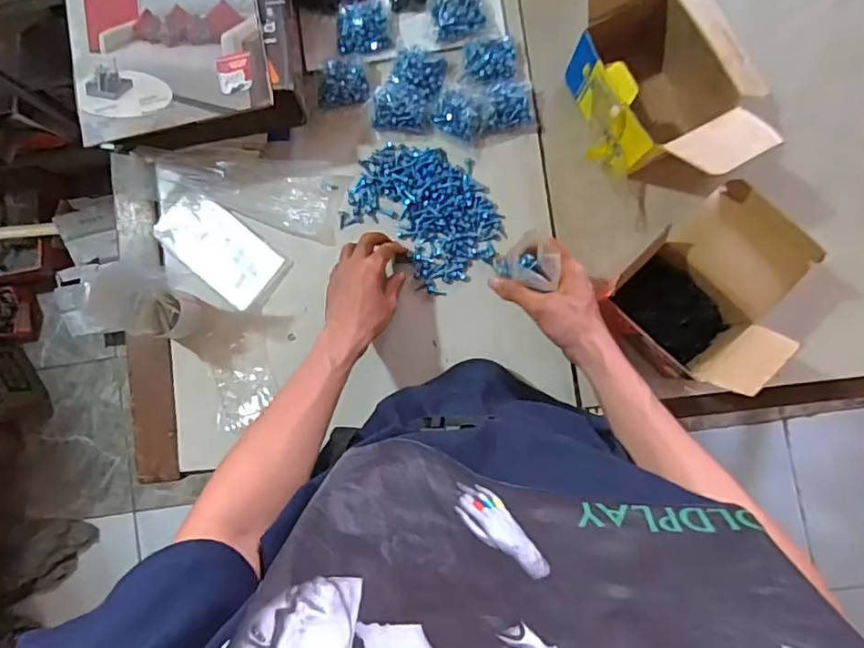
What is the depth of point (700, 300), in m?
0.511
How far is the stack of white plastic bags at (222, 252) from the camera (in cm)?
67.1
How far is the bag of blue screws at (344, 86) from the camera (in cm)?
66.5
